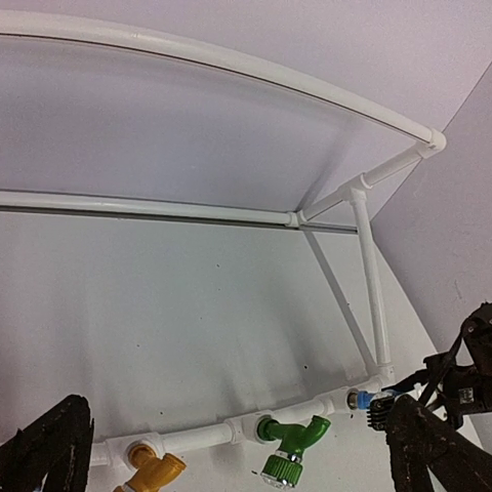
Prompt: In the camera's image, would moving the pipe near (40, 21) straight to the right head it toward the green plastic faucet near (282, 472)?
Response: Yes.

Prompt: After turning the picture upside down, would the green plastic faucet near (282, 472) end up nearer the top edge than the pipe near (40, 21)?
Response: Yes.

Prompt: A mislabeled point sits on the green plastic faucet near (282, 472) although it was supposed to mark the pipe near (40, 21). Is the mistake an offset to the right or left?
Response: Right.

